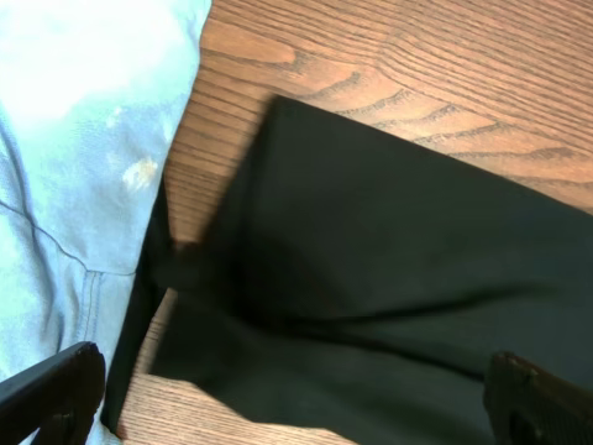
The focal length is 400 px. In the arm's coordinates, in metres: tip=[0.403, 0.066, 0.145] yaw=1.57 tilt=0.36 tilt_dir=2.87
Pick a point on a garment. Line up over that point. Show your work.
Garment: at (47, 82)
Where the gripper would land: (272, 250)
Offset right in the image ~ -0.110 m
Offset up in the image ~ 0.090 m
Image right, in the arm's axes = (cos(yaw), sin(yaw)) = (cos(1.57), sin(1.57)) = (0.001, 1.000)
Image up, in the arm's axes = (-sin(yaw), cos(yaw)) = (-1.000, 0.001)
Move = offset right * image right + offset up * image up = -0.110 * (0.001, 1.000) + 0.090 * (-1.000, 0.001) = (-0.090, -0.110) m
Target = tip + move = (0.403, 0.066) + (-0.090, -0.110) = (0.313, -0.044) m
Distance to move = sqrt((-0.090)**2 + (-0.110)**2) = 0.142 m
Already lined up (within 0.02 m)? 0.142 >= 0.02, so no
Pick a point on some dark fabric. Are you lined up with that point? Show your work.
Dark fabric: at (391, 266)
Where the gripper would land: (272, 250)
Offset right in the image ~ 0.076 m
Offset up in the image ~ -0.010 m
Image right, in the arm's axes = (cos(yaw), sin(yaw)) = (cos(1.57), sin(1.57)) = (0.001, 1.000)
Image up, in the arm's axes = (-sin(yaw), cos(yaw)) = (-1.000, 0.001)
Move = offset right * image right + offset up * image up = 0.076 * (0.001, 1.000) + (-0.010) * (-1.000, 0.001) = (0.010, 0.076) m
Target = tip + move = (0.403, 0.066) + (0.010, 0.076) = (0.413, 0.142) m
Distance to move = sqrt(0.010**2 + 0.076**2) = 0.077 m
Lined up (within 0.02 m)? 0.077 >= 0.02, so no
